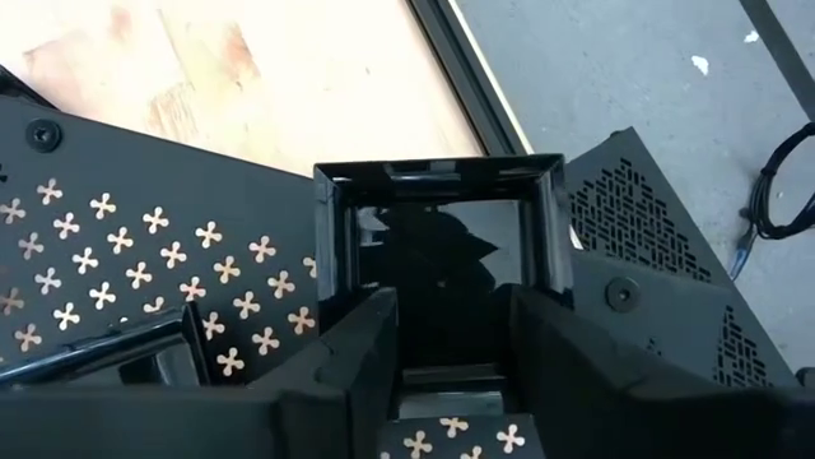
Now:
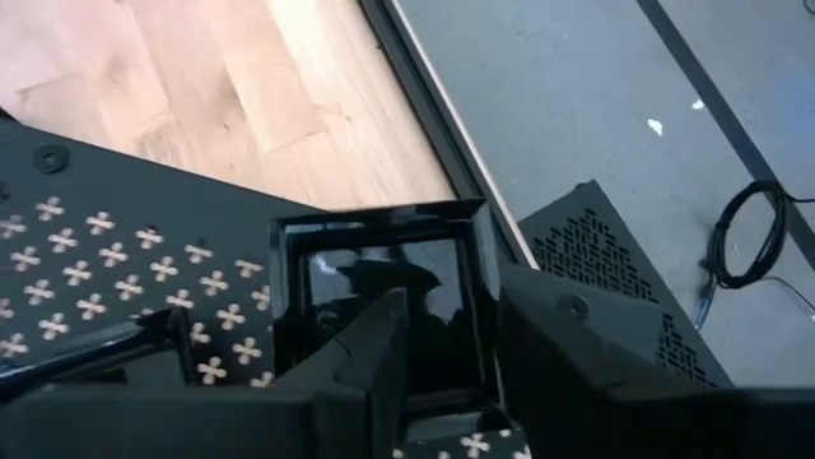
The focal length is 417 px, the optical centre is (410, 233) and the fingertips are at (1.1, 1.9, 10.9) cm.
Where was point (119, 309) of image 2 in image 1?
[130, 298]
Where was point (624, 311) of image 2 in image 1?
[680, 296]
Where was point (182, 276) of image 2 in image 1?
[193, 262]
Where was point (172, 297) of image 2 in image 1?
[185, 285]
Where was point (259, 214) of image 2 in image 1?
[272, 193]
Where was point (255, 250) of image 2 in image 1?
[269, 232]
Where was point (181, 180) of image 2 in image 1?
[186, 156]
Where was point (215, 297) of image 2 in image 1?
[229, 285]
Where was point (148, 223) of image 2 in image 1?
[154, 205]
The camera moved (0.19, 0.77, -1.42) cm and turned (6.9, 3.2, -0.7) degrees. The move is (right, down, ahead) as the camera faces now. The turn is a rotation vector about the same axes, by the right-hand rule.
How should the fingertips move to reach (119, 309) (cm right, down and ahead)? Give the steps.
In image 1: (130, 298)
Lens distortion: small
With the camera's turn undone = (130, 298) rotated by (-6.9, -3.2, 0.7) degrees = (85, 351)
Parallax in y = 351 - 309 = 42 px
Pixels from centre = 351 - 233 = 118 px
Depth = (focal length × move down - pixels from centre × move ahead) / parallax = (417 × 0.77 - 118 × (-1.42)) / 42 = (321.09 - (-167.56)) / 42 = 488.65 / 42 = 11.6 cm
Right of the camera = (x - centre x) × depth / focal length = (119 - 410) × 11.6 / 417 = -8.1 cm
Down from the camera = (y - centre y) × depth / focal length = (309 - 233) × 11.6 / 417 = 2.1 cm
From the fingertips = (right, down, depth) - fingertips = (-8.1, 2.1, 11.6) - (1.1, 1.9, 10.9) = (-9.2, 0.2, 0.7) cm
Would closing now pinch that exact spot? no
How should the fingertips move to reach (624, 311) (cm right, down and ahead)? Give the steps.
In image 1: (680, 296)
Lens distortion: small
With the camera's turn undone = (680, 296) rotated by (-6.9, -3.2, 0.7) degrees = (653, 349)
Parallax in y = 349 - 311 = 38 px
Pixels from centre = 349 - 233 = 116 px
Depth = (focal length × move down - pixels from centre × move ahead) / parallax = (417 × 0.77 - 116 × (-1.42)) / 38 = (321.09 - (-164.72)) / 38 = 485.81 / 38 = 12.8 cm
Right of the camera = (x - centre x) × depth / focal length = (624 - 410) × 12.8 / 417 = 6.6 cm
Down from the camera = (y - centre y) × depth / focal length = (311 - 233) × 12.8 / 417 = 2.4 cm
From the fingertips = (right, down, depth) - fingertips = (6.6, 2.4, 12.8) - (1.1, 1.9, 10.9) = (5.5, 0.5, 1.9) cm
Would closing now pinch that exact spot? no
